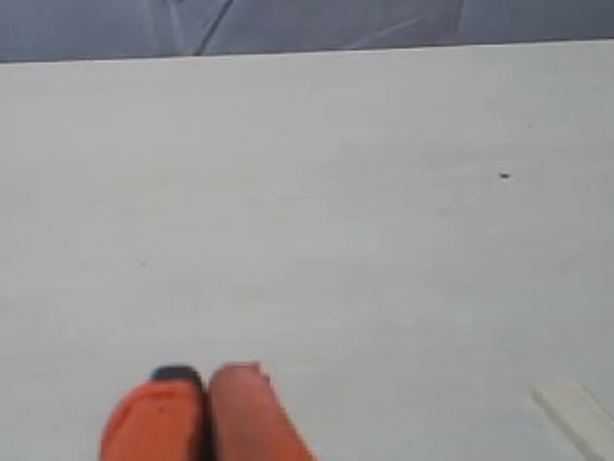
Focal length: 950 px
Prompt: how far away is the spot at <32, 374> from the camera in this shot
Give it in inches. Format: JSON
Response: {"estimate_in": 15.3}

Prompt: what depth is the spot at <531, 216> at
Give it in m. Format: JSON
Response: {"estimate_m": 0.526}

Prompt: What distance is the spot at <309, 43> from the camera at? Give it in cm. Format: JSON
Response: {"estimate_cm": 86.2}

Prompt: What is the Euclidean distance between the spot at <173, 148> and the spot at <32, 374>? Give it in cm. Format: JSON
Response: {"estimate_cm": 20.8}

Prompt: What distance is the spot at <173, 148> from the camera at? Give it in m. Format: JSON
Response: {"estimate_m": 0.563}

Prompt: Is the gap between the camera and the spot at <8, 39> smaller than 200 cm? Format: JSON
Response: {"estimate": true}

